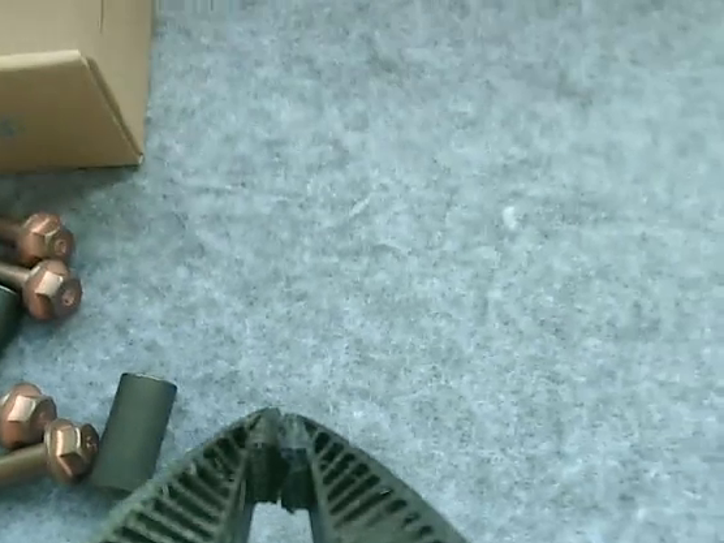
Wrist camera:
Width-wise, the short dark metal sleeve @ <138, 422> comes in at 0.017 m.
The physical length of the short dark metal sleeve @ <138, 422> comes to roughly 0.034 m.
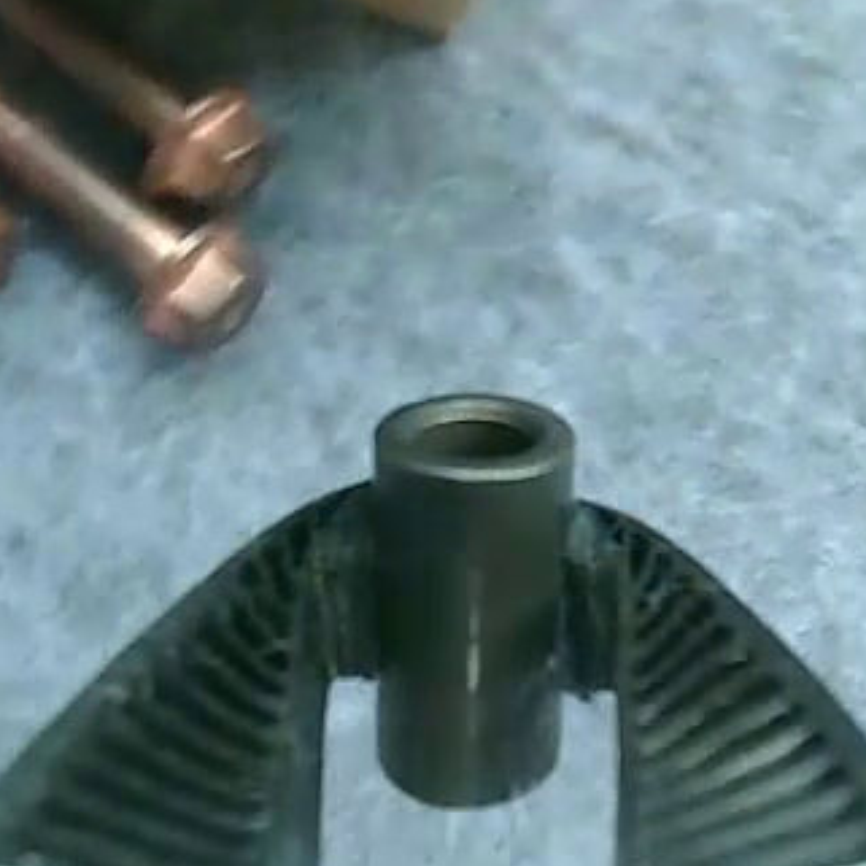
Width-wise, the dark cylinder @ <470, 497> comes in at 0.016 m.
The physical length of the dark cylinder @ <470, 497> comes to roughly 0.037 m.
